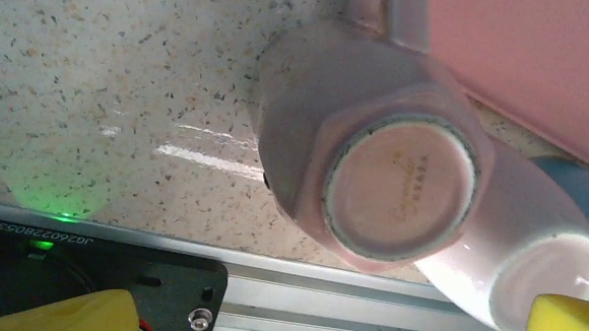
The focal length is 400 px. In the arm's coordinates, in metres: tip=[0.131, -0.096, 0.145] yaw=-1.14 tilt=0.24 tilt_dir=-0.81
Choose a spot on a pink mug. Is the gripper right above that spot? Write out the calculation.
Pink mug: at (375, 163)
Spot straight below the gripper: (310, 250)
Offset right in the image ≈ 0.017 m
Offset up in the image ≈ 0.027 m
Image right, in the arm's axes = (cos(yaw), sin(yaw)) = (cos(-1.14), sin(-1.14)) = (0.418, -0.909)
Image up, in the arm's axes = (-sin(yaw), cos(yaw)) = (0.909, 0.418)
Move = offset right × image right + offset up × image up = 0.017 × (0.418, -0.909) + 0.027 × (0.909, 0.418) = (0.032, -0.004) m
Target = tip + move = (0.131, -0.096) + (0.032, -0.004) = (0.163, -0.100) m
Length of the move = √(0.032² + (-0.004)²) = 0.032 m
Lined up (within 0.02 m)? 0.032 ≥ 0.02, so no
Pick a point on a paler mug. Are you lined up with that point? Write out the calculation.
Paler mug: at (517, 250)
Spot straight below the gripper: (310, 250)
Offset right in the image ≈ 0.078 m
Offset up in the image ≈ -0.016 m
Image right, in the arm's axes = (cos(yaw), sin(yaw)) = (cos(-1.14), sin(-1.14)) = (0.418, -0.909)
Image up, in the arm's axes = (-sin(yaw), cos(yaw)) = (0.909, 0.418)
Move = offset right × image right + offset up × image up = 0.078 × (0.418, -0.909) + (-0.016) × (0.909, 0.418) = (0.018, -0.078) m
Target = tip + move = (0.131, -0.096) + (0.018, -0.078) = (0.149, -0.174) m
Length of the move = √(0.018² + (-0.078)²) = 0.080 m
Lined up (within 0.02 m)? 0.080 ≥ 0.02, so no
